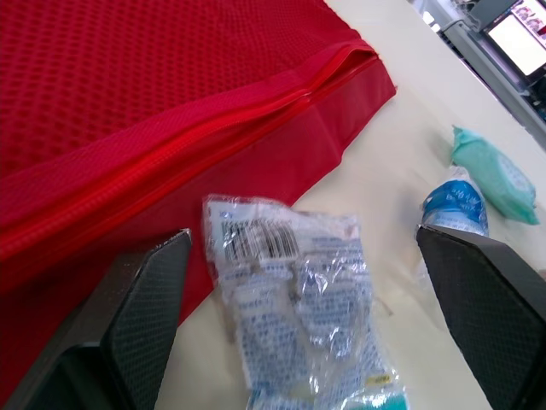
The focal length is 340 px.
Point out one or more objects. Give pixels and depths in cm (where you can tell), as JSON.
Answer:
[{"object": "teal strip", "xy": [394, 402]}, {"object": "teal packet", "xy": [495, 171], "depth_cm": 26.7}]

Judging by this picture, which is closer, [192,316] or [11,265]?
[11,265]

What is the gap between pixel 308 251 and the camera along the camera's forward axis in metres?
0.118

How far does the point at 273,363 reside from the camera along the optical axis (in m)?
0.097

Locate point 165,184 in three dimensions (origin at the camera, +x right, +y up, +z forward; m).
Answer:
(-0.032, 0.006, 0.098)

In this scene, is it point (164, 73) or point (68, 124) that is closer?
point (68, 124)

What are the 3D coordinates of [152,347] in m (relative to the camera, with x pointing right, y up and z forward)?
(-0.026, -0.029, 0.069)

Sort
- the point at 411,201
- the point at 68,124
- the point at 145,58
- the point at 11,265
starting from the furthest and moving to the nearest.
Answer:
the point at 411,201, the point at 145,58, the point at 68,124, the point at 11,265

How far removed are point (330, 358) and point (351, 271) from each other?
0.033 m

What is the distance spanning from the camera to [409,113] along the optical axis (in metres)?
0.294

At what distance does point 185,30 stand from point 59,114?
0.078 meters

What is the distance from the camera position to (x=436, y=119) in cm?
32.2

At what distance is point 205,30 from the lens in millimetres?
155

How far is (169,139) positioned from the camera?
9.9 centimetres

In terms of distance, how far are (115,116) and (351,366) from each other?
0.357 feet

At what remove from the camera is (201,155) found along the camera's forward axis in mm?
110

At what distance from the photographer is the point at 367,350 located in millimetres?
117

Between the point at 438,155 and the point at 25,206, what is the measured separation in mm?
286
